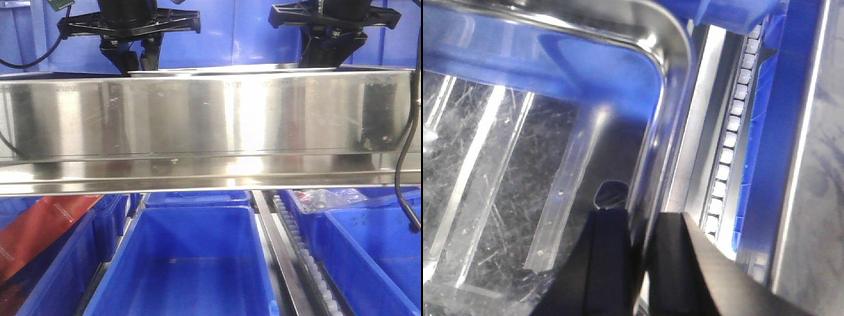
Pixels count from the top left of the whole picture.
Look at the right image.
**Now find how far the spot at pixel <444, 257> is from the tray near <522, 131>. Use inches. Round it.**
They're about 4 inches apart.

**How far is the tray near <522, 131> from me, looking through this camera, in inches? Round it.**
Depth: 9 inches.

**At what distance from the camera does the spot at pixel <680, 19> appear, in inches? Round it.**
Close to 6 inches.

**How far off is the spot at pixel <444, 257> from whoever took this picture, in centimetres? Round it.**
Maybe 23 centimetres.

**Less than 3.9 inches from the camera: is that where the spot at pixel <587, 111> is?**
no

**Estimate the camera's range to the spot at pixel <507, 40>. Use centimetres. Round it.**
It's 18 centimetres away.

